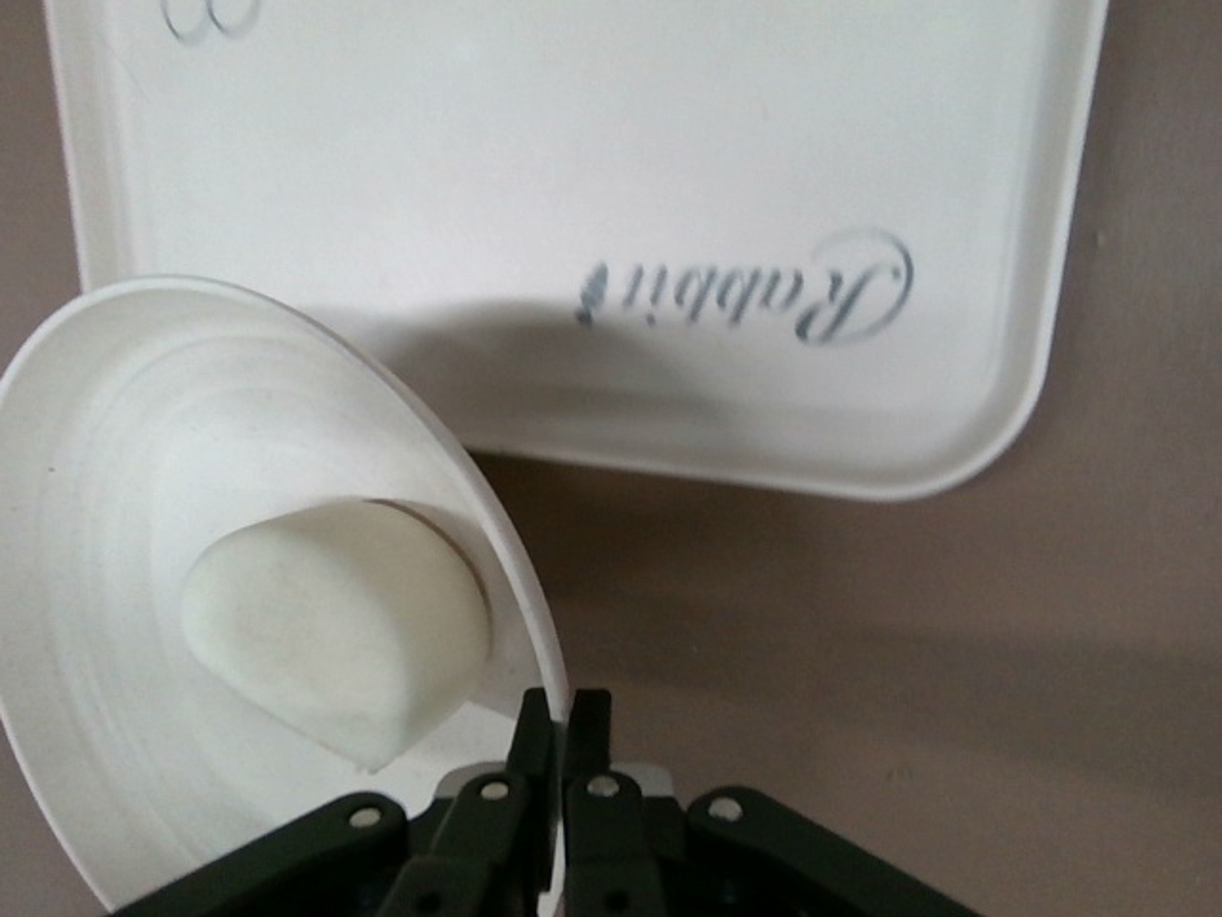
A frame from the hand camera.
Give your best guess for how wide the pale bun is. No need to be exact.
6 cm
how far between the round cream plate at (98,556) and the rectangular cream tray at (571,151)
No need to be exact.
18 cm
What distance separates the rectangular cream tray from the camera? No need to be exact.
20 cm
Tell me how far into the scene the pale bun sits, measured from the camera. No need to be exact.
16 cm
